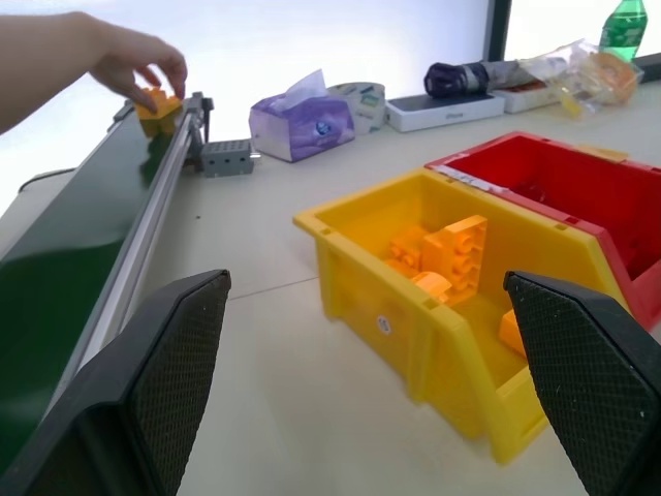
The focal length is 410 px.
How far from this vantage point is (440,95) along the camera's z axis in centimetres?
67.0

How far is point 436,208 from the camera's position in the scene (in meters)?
0.310

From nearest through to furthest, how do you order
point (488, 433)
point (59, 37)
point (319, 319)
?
point (488, 433) < point (319, 319) < point (59, 37)

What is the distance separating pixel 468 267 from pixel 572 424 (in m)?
0.214

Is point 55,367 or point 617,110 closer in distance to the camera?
point 55,367

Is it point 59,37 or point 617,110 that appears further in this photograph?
point 617,110

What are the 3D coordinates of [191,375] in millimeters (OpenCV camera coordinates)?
(-26, 24, 77)

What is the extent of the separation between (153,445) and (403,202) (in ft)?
0.898

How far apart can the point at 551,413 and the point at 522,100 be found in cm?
68.9

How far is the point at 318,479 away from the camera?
0.645 ft

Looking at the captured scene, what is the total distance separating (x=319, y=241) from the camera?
249 millimetres

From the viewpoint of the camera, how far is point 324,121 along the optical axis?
1.860 ft

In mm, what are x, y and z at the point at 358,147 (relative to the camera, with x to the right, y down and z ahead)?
(40, -146, 584)

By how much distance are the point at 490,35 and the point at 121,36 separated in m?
0.879

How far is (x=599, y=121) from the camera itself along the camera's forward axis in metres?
0.599

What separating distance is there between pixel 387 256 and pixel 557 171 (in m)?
0.169

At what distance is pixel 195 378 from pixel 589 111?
28.00 inches

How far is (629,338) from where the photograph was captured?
66 mm

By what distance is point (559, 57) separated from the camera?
675 millimetres

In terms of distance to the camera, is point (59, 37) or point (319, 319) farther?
point (59, 37)

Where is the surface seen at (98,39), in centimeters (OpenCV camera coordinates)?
(-22.5, -20.4, 39.2)

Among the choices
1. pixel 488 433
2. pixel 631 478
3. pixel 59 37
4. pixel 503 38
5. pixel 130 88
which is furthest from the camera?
pixel 503 38

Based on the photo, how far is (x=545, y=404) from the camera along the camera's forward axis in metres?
0.085
